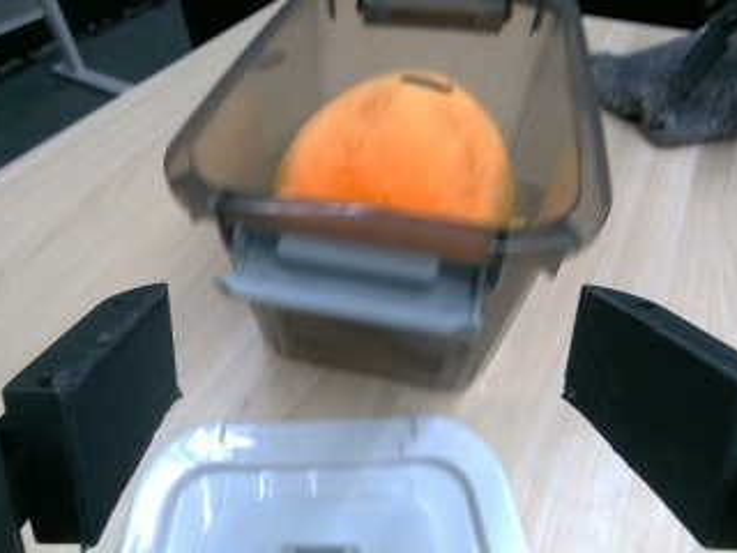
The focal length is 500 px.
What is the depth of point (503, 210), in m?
0.245
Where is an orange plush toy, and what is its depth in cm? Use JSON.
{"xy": [399, 150], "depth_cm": 22.8}
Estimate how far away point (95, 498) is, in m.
0.068
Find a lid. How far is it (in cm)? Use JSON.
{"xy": [369, 485], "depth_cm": 23.1}
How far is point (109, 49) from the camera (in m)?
2.149
